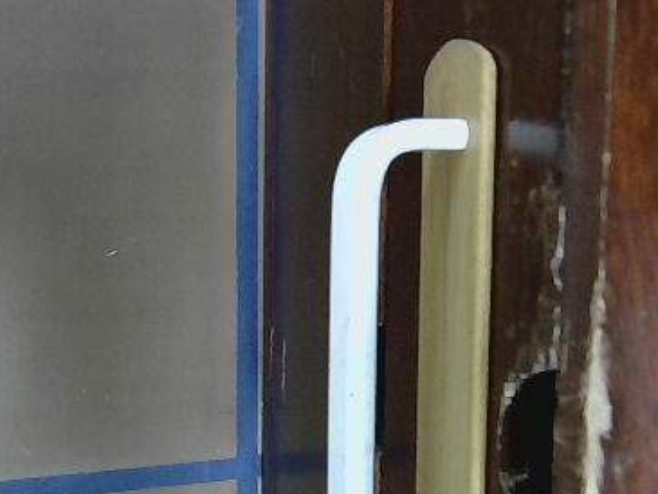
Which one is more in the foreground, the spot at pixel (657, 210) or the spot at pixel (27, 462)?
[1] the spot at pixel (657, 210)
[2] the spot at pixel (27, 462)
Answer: 1
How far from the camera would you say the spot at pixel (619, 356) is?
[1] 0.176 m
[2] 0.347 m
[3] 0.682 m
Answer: 1
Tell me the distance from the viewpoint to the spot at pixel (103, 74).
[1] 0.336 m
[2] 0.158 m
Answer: 1
